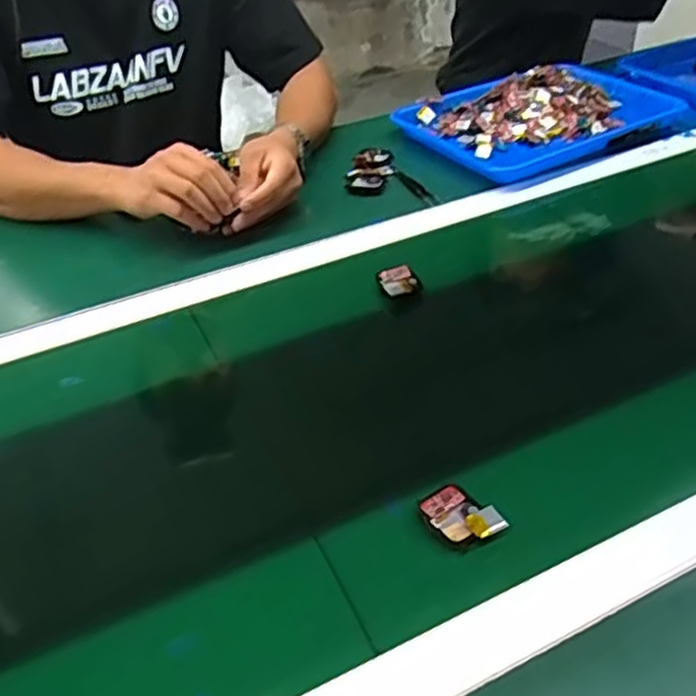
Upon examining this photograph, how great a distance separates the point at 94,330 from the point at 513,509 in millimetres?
478

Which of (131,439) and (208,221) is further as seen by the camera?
(131,439)

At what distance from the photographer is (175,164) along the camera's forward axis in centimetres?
71.4

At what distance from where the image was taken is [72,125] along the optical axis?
0.935m

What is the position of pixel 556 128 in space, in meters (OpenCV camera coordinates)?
(0.271, -0.284, 0.921)

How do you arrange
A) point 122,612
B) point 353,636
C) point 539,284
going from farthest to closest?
point 539,284 → point 122,612 → point 353,636

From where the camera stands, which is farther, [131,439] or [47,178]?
[131,439]

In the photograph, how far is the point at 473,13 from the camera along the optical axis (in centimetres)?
118.4

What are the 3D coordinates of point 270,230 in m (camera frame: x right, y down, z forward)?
(-0.089, -0.135, 0.823)

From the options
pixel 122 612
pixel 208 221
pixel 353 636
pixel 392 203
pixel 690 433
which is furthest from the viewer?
pixel 122 612

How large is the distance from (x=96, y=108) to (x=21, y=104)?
0.090 meters

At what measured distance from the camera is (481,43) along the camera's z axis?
3.947 ft

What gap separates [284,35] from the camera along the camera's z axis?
98.4cm

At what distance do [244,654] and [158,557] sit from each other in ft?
2.403

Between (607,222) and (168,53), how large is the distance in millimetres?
775

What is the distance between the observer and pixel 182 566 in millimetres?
1100

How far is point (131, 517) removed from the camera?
108.1 cm

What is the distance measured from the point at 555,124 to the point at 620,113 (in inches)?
3.55

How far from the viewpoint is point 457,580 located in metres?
0.430

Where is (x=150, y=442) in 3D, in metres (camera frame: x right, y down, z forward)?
(-0.311, 0.150, 1.112)

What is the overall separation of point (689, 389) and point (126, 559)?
2.731 feet

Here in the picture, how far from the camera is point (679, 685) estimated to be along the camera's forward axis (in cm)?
36.7
